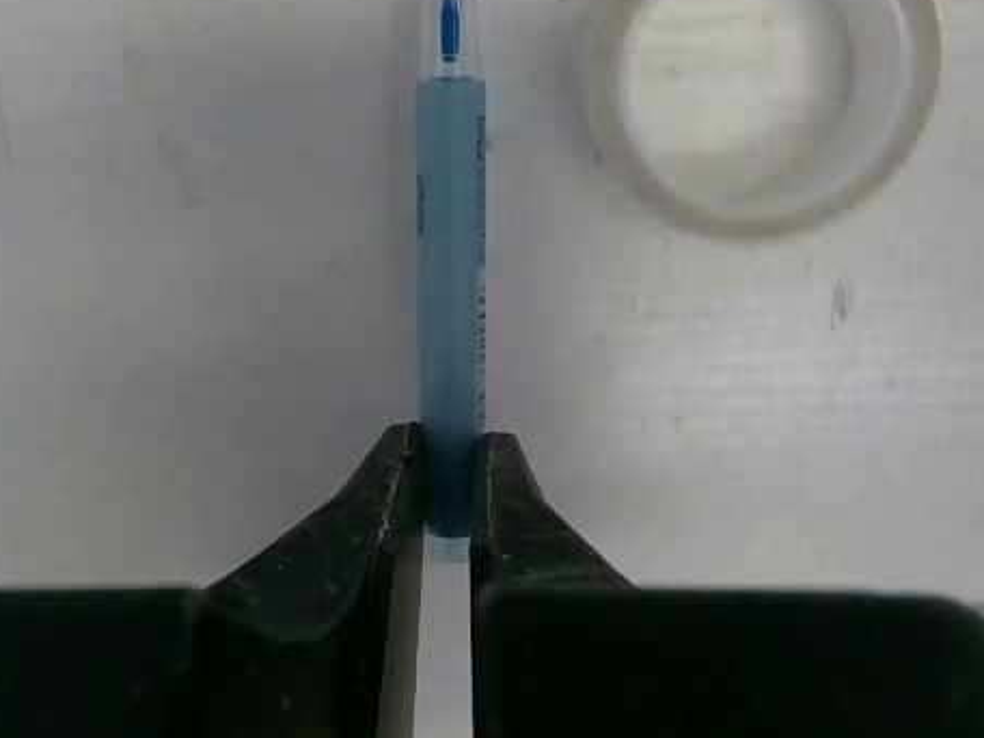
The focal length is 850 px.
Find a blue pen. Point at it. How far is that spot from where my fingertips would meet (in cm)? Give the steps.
Where the fingertips would meet: pixel (455, 451), depth ~ 14.9 cm
Blue pen: pixel (452, 137), depth ~ 12.9 cm
Ahead = object depth - fingertip depth = 12.9 - 14.9 = -2.0 cm
Right of the fingertips ~ 0.0 cm
Down from the fingertips ~ -5.0 cm
Distance = sqrt(ahead**2 + right**2 + down**2) = sqrt((-2.0)**2 + 0.0**2 + (-5.0)**2) = 5.4 cm
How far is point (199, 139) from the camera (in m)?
0.147
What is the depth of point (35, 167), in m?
0.149
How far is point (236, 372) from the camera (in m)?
0.159
